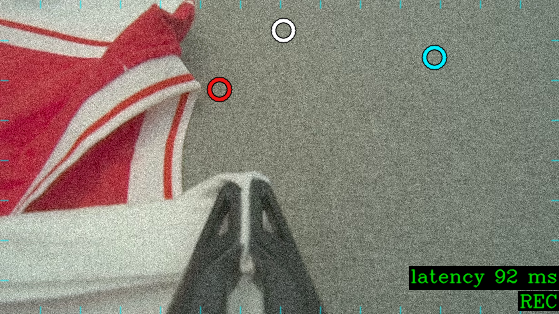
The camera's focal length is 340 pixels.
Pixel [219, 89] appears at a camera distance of 17.9 centimetres.
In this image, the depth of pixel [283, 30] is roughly 22.3 centimetres.
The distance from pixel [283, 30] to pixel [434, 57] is 9.3 centimetres.
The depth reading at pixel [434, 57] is 21.7 centimetres.
